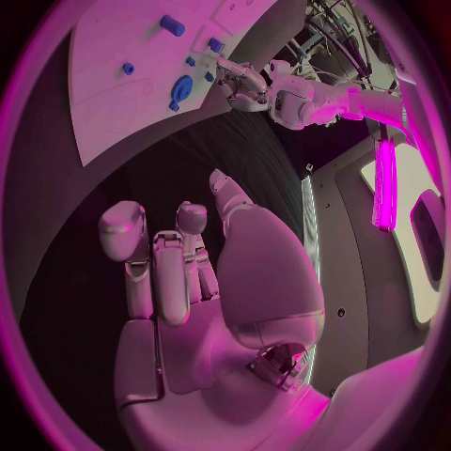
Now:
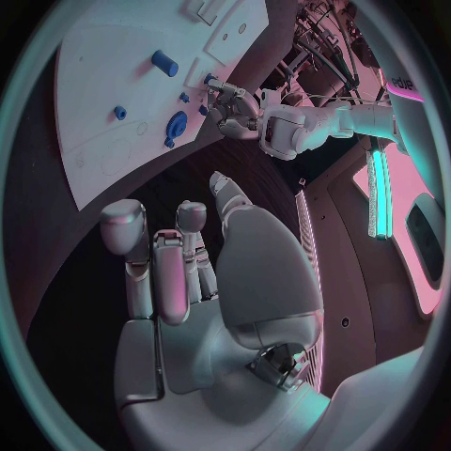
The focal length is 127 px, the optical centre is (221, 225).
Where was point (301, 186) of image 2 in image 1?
[308, 172]
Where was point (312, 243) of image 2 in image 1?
[315, 230]
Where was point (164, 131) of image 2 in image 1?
[170, 93]
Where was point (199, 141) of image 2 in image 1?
[205, 110]
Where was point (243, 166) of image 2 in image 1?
[250, 144]
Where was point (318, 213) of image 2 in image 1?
[323, 201]
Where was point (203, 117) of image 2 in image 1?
[209, 84]
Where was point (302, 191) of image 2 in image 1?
[308, 177]
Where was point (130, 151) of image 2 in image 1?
[135, 110]
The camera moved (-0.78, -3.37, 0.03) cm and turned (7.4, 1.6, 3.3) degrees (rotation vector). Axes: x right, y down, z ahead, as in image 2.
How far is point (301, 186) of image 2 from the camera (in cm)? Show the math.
Same point in image 1: (308, 172)
Lens distortion: too large to triangulate
Depth: about 253.3 cm
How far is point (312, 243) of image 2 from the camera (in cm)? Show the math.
Same point in image 1: (315, 230)
Lens distortion: too large to triangulate
Depth: about 156.6 cm
